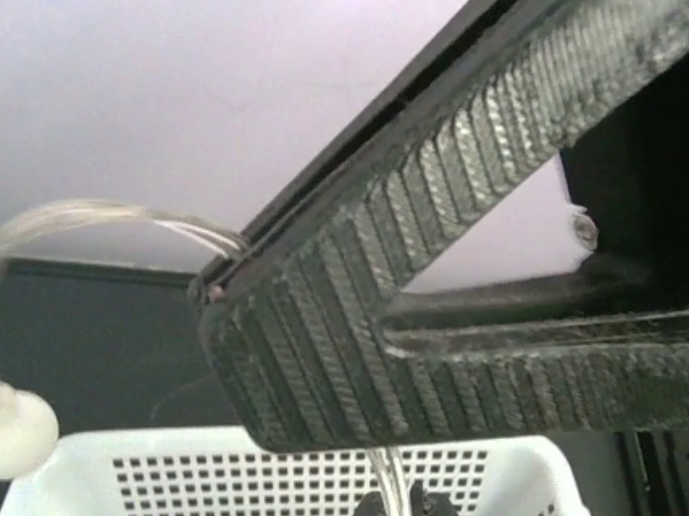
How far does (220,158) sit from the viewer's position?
62.1cm

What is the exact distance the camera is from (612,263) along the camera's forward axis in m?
0.091

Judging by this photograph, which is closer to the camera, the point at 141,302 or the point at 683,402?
the point at 683,402

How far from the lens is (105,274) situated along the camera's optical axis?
2.184 feet

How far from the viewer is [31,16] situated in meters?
0.549

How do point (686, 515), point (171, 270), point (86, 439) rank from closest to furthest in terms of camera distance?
point (86, 439), point (686, 515), point (171, 270)

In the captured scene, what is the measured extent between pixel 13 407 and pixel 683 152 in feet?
0.357

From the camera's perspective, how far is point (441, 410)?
0.059 meters

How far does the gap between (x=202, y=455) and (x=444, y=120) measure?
0.398 meters

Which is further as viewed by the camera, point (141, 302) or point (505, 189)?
point (141, 302)

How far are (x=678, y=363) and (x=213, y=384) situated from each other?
0.538 m

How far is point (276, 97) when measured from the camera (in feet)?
1.876

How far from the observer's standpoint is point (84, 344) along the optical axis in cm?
59.5

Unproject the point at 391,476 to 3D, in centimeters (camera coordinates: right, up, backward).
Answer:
(0.6, -2.9, -8.2)

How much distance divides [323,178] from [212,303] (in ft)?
0.054

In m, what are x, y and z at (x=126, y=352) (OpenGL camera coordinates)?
(-0.197, -0.087, -0.590)

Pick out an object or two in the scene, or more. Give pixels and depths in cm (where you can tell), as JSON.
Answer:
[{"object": "clear strand", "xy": [89, 212]}, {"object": "white bead", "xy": [5, 436], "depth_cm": 10.6}]

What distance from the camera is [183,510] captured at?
434mm
